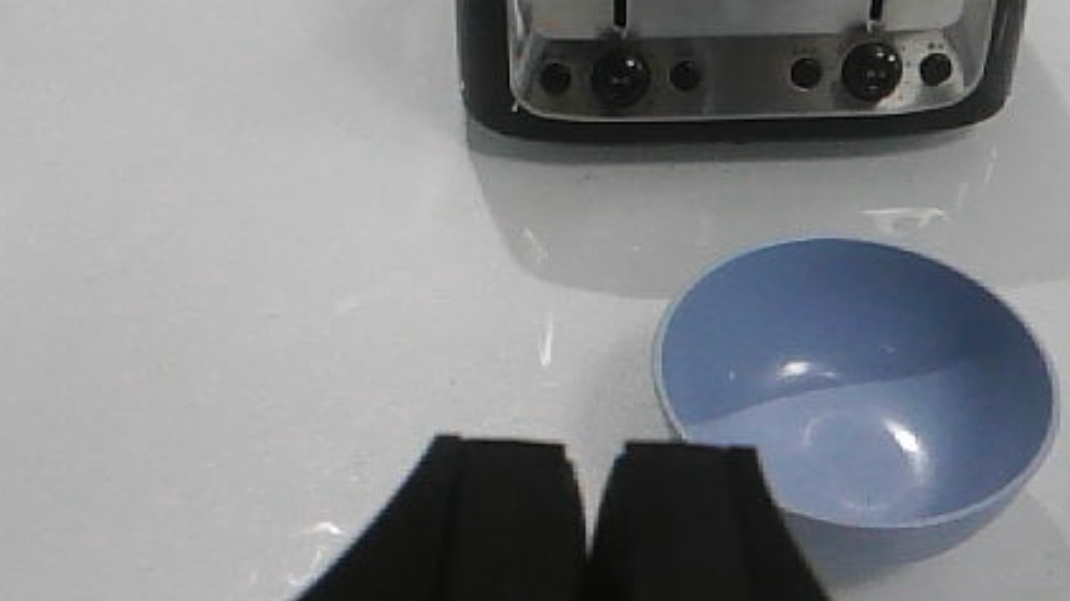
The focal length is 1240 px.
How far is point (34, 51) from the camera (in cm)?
69.0
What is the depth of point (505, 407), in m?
0.488
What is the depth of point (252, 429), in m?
0.482
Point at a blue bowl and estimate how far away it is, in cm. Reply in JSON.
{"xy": [888, 391], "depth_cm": 48.0}
